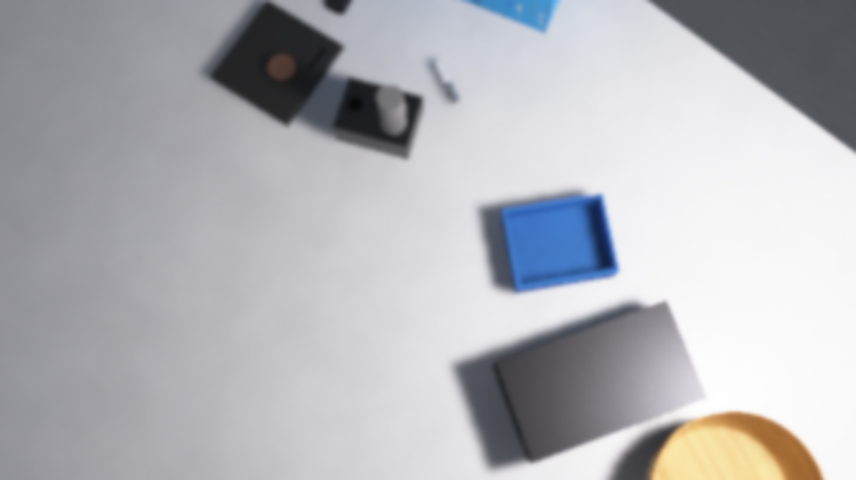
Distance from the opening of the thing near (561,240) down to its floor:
1.1 inches
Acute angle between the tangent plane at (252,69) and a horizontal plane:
0°
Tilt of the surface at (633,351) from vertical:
90°
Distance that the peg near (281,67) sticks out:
0.3 inches
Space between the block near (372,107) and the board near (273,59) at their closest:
1.2 inches
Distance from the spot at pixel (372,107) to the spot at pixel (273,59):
4.5 inches
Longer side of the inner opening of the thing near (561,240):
3.4 inches
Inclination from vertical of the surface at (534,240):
90°
